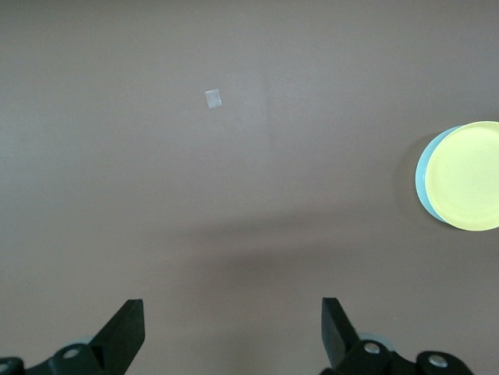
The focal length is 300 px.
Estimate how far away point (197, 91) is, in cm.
53.4
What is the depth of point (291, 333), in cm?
58.7
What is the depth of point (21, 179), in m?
0.567
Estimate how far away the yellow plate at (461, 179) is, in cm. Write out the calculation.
True size ≈ 17.7 cm
Edges: (461, 126), (461, 228)
Size in the image = 228 - 126 = 102 px
Distance = focal length * true size / size in the image = 300 * 17.7 / 102 = 52.1 cm
